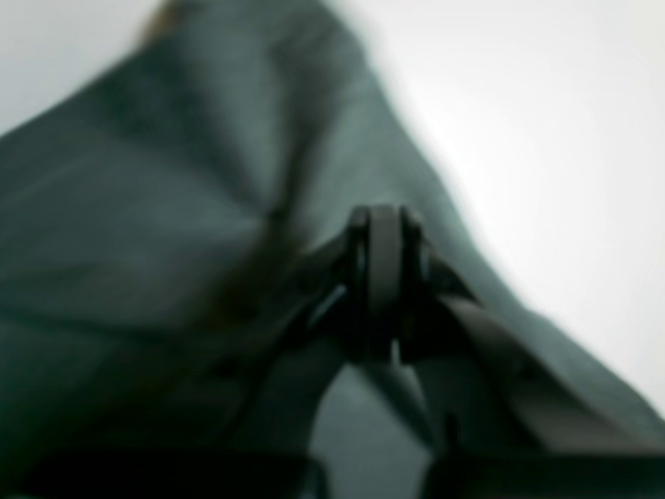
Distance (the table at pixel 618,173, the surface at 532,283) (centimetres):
13.1
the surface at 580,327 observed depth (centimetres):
21.7
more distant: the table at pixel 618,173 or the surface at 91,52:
table at pixel 618,173
